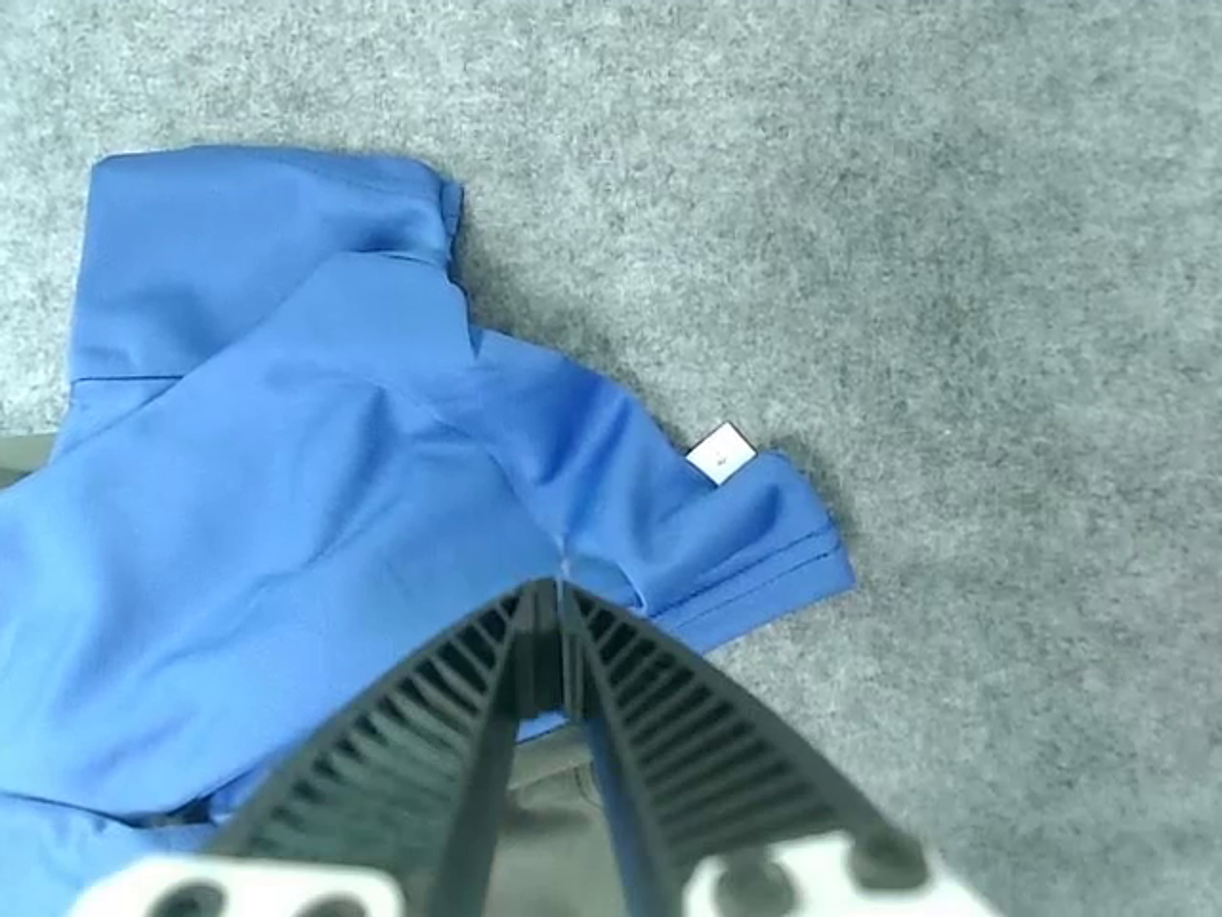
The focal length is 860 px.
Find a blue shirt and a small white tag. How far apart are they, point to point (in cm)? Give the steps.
Blue shirt: at (287, 461), depth: about 23.1 cm
Small white tag: at (718, 455), depth: about 25.2 cm
Difference in the image plane: about 11.8 cm
Depth difference = 25.2 - 23.1 = 2.1 cm
Distance = sqrt(difference in the image plane^2 + depth difference^2) = sqrt(11.8^2 + 2.1^2) = 12.0 cm
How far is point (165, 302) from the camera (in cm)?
24.2
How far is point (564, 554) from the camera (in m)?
0.234
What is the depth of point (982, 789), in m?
0.254
